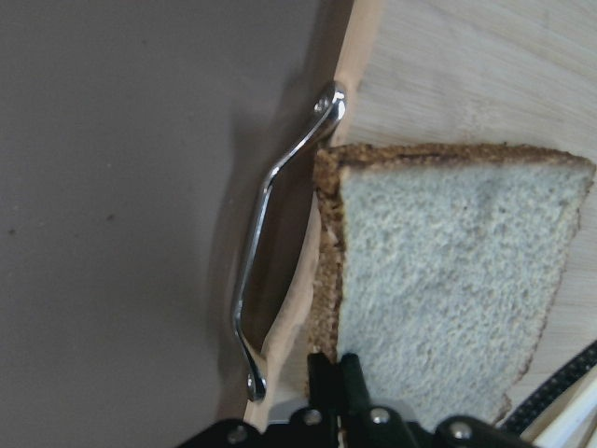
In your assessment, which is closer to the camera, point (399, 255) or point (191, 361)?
point (399, 255)

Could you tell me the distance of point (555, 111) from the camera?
160 millimetres

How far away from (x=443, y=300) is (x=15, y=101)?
0.145 metres

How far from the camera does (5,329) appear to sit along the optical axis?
135mm

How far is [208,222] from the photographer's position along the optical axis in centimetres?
14.5

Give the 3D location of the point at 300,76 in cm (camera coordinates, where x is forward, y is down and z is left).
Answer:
(13.8, -4.7, 0.0)

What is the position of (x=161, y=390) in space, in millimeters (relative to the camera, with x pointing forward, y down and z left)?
(163, 63, 52)

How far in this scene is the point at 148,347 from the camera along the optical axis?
154 mm

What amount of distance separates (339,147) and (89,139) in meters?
0.072

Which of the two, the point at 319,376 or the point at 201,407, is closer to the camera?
the point at 319,376

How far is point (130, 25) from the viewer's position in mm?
117

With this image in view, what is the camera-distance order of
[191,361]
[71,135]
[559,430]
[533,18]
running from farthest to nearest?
[559,430]
[191,361]
[533,18]
[71,135]

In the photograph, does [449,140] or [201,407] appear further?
[201,407]

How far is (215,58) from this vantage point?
12.7 cm

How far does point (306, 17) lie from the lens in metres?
0.132

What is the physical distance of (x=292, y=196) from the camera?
0.498 feet

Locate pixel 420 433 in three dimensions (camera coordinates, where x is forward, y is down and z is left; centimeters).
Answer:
(11.3, 5.5, -3.1)

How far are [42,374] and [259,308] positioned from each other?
76 millimetres

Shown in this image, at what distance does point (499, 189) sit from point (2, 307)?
0.161 meters

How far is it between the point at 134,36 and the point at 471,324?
0.487 feet

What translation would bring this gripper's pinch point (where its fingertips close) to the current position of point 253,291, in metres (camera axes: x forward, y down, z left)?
(0.000, -0.033, 0.029)

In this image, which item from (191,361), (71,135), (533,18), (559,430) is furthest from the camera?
(559,430)

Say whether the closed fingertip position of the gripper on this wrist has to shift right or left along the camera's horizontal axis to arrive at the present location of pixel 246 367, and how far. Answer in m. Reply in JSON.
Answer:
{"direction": "left", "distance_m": 0.032}

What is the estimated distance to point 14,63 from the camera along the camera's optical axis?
11.1 cm

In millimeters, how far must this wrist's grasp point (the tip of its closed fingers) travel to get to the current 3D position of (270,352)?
25

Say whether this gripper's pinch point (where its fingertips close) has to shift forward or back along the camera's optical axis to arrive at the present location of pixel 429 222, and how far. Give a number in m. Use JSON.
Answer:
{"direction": "back", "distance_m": 0.022}

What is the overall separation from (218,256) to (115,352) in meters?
0.049
